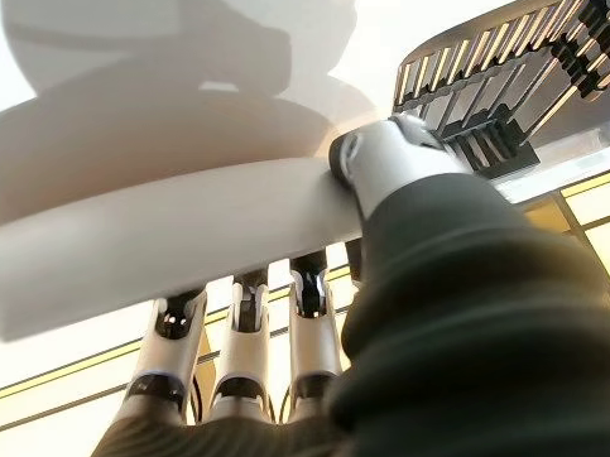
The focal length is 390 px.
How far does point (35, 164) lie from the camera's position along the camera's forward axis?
12.5 cm

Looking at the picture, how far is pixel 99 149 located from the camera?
13.0cm

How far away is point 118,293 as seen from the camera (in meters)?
0.087

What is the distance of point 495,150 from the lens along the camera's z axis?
460 millimetres

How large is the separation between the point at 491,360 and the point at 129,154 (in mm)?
134

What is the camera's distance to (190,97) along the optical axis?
0.400 feet

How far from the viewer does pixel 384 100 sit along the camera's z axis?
17.5 centimetres

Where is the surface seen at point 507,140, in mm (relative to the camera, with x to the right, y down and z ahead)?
(229, -101, 459)

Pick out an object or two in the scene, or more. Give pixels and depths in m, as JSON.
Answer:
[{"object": "plate", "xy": [128, 248], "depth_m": 0.086}]

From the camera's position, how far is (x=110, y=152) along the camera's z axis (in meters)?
0.134

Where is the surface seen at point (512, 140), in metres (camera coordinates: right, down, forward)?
(0.235, -0.101, 0.460)

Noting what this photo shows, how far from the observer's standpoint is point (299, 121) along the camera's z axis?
164 mm
